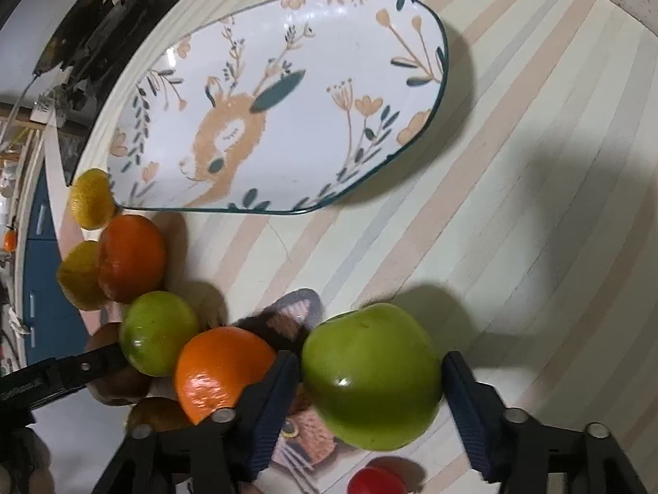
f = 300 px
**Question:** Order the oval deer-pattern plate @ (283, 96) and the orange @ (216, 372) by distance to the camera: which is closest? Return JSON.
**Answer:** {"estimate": "orange"}

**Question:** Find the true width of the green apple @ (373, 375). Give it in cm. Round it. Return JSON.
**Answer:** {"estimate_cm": 5}

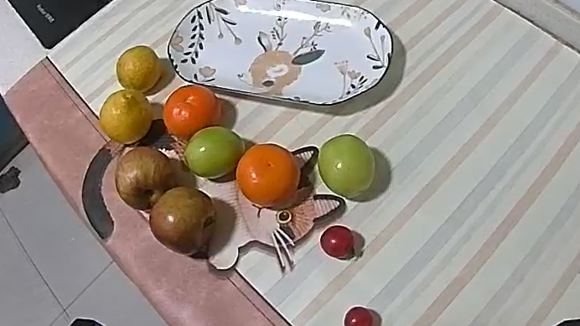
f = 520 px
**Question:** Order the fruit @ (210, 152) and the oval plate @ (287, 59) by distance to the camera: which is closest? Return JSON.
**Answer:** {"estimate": "fruit"}

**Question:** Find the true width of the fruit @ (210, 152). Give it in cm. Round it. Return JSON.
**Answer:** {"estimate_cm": 6}

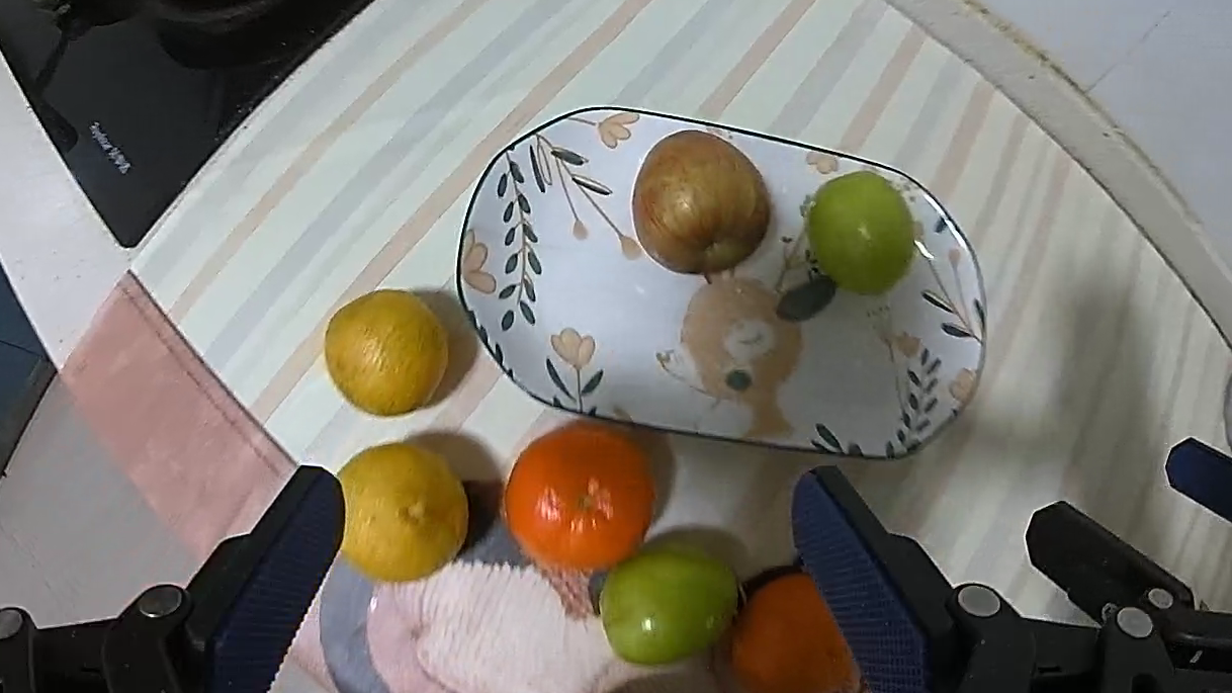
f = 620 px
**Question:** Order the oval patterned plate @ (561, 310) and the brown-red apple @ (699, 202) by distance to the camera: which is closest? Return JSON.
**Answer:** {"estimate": "brown-red apple"}

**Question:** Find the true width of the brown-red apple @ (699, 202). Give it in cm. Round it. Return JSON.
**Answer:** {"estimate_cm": 6}

